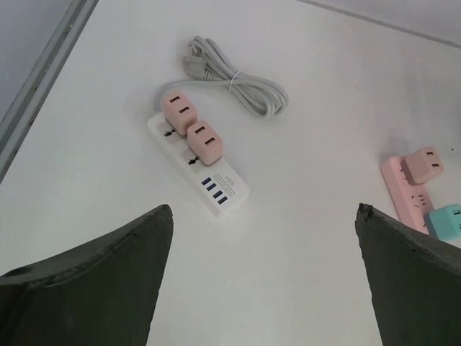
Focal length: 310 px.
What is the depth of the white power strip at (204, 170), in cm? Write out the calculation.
Physical size: about 16.1 cm
Edge pixels: (155, 114), (237, 207)
Apparent size = sqrt((237 - 155)^2 + (207 - 114)^2) = 124 px
Distance = focal length * physical size / apparent size = 310 * 16.1 / 124 = 40.2 cm
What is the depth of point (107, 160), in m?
0.395
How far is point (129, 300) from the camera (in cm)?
10.1
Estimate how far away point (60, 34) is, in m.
0.475
